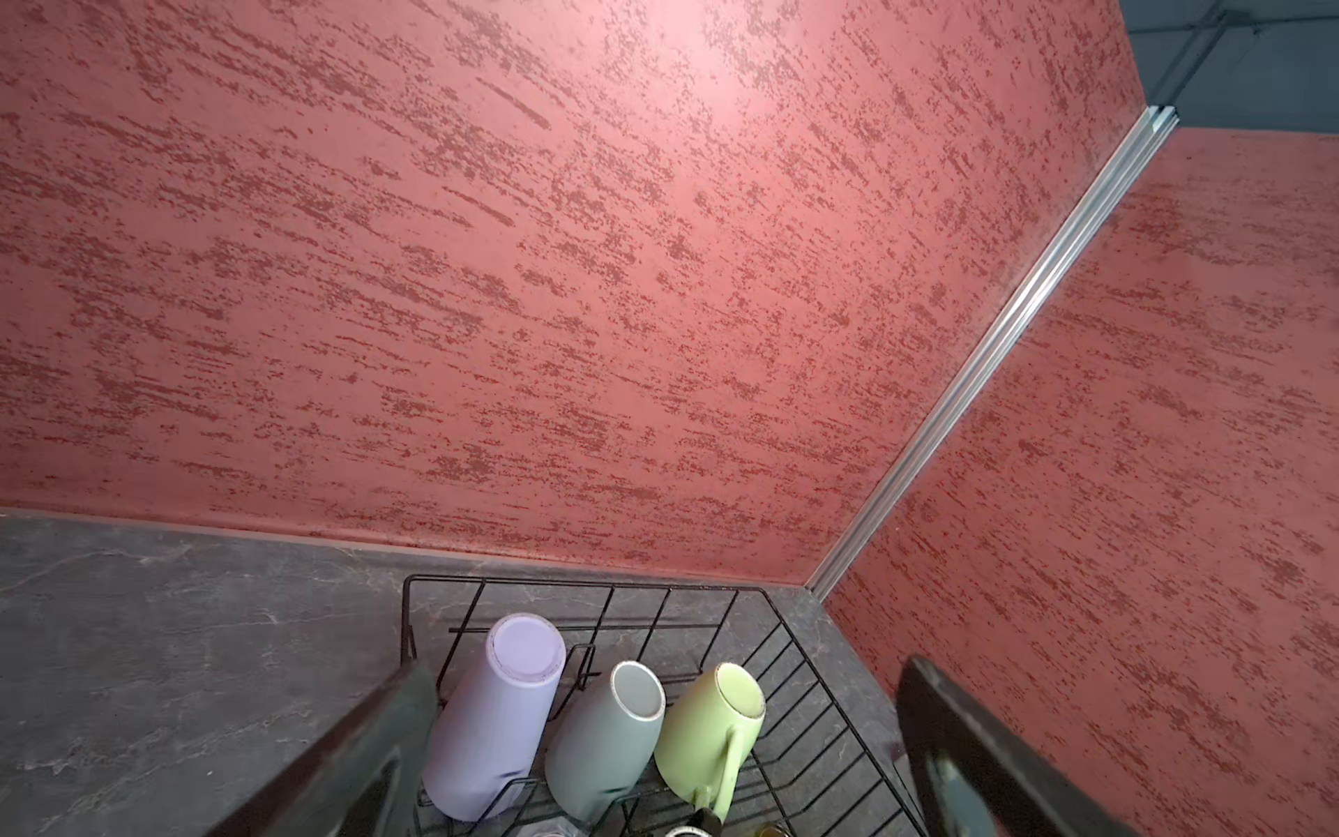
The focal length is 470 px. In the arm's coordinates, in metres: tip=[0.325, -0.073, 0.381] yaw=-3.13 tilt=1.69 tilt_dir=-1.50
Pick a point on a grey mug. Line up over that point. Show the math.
Grey mug: pixel (601, 748)
Spot straight below the gripper: below the image
Gap right in the image ~ 0.081 m
Gap up in the image ~ 0.197 m
Image right, in the arm's axes = (cos(yaw), sin(yaw)) = (cos(-3.13), sin(-3.13)) = (-1.000, -0.012)
Image up, in the arm's axes = (-sin(yaw), cos(yaw)) = (0.012, -1.000)
Move = gap right * image right + gap up * image up = 0.081 * (-1.000, -0.012) + 0.197 * (0.012, -1.000) = (-0.079, -0.198) m
Target = tip + move = (0.325, -0.073) + (-0.079, -0.198) = (0.246, -0.271) m
Length of the move = sqrt((-0.079)**2 + (-0.198)**2) = 0.213 m
Lined up before moving (within 0.02 m)? 0.213 >= 0.02, so no
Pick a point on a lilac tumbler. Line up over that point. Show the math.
Lilac tumbler: pixel (493, 723)
Spot straight below the gripper: below the image
Gap right in the image ~ -0.007 m
Gap up in the image ~ 0.169 m
Image right, in the arm's axes = (cos(yaw), sin(yaw)) = (cos(-3.13), sin(-3.13)) = (-1.000, -0.012)
Image up, in the arm's axes = (-sin(yaw), cos(yaw)) = (0.012, -1.000)
Move = gap right * image right + gap up * image up = -0.007 * (-1.000, -0.012) + 0.169 * (0.012, -1.000) = (0.009, -0.169) m
Target = tip + move = (0.325, -0.073) + (0.009, -0.169) = (0.334, -0.242) m
Length of the move = sqrt(0.009**2 + (-0.169)**2) = 0.169 m
Lined up before moving (within 0.02 m)? 0.169 >= 0.02, so no
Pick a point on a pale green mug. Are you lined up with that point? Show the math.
Pale green mug: pixel (702, 730)
Spot straight below the gripper: below the image
Gap right in the image ~ 0.179 m
Gap up in the image ~ 0.248 m
Image right, in the arm's axes = (cos(yaw), sin(yaw)) = (cos(-3.13), sin(-3.13)) = (-1.000, -0.012)
Image up, in the arm's axes = (-sin(yaw), cos(yaw)) = (0.012, -1.000)
Move = gap right * image right + gap up * image up = 0.179 * (-1.000, -0.012) + 0.248 * (0.012, -1.000) = (-0.176, -0.250) m
Target = tip + move = (0.325, -0.073) + (-0.176, -0.250) = (0.149, -0.323) m
Length of the move = sqrt((-0.176)**2 + (-0.250)**2) = 0.306 m
Lined up (within 0.02 m)? 0.306 >= 0.02, so no
